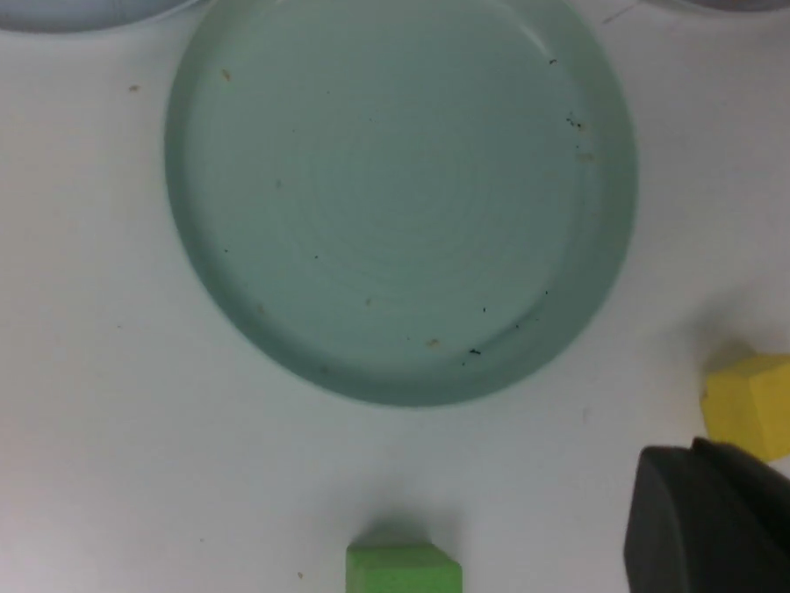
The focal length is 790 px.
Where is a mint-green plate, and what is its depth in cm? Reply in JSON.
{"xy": [400, 184], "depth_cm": 32.4}
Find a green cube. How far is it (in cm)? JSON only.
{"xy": [405, 579], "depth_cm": 27.3}
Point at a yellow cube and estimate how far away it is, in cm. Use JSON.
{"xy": [768, 402], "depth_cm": 31.4}
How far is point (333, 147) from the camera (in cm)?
31.8
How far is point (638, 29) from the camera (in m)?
0.366
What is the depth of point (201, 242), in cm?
29.5
